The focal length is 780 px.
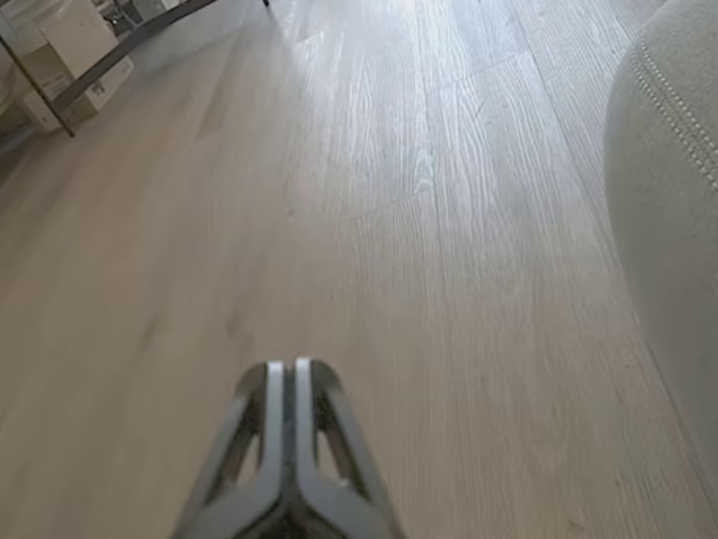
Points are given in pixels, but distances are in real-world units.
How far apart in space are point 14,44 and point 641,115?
2.058 meters

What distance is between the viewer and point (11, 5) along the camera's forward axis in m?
2.057

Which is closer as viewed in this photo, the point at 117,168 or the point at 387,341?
the point at 387,341

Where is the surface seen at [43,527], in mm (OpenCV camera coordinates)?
(-373, 306, 899)

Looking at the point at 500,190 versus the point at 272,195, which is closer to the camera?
the point at 500,190

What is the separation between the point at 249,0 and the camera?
240.0 centimetres

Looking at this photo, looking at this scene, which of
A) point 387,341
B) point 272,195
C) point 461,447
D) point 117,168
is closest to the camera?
point 461,447

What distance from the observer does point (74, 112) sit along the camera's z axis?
2.241 meters

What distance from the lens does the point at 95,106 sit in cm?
226.2

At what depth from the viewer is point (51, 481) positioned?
960 mm

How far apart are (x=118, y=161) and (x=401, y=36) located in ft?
2.426

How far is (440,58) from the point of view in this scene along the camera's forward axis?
1.362m

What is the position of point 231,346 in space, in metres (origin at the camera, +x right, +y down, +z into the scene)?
(-0.162, 0.100, 0.993)

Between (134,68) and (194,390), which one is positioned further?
(134,68)

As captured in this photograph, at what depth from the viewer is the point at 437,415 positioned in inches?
29.26

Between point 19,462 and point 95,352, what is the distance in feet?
0.646

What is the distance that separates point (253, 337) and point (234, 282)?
0.158 m

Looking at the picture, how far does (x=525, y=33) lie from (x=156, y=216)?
722mm

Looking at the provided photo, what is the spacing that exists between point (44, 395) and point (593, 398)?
0.810 m

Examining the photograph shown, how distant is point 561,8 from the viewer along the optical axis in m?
1.279

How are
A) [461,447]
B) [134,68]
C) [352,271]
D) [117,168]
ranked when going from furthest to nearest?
[134,68]
[117,168]
[352,271]
[461,447]

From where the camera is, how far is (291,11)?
6.781ft

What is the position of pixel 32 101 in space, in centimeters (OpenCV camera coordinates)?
(-96.1, -49.4, 222.1)
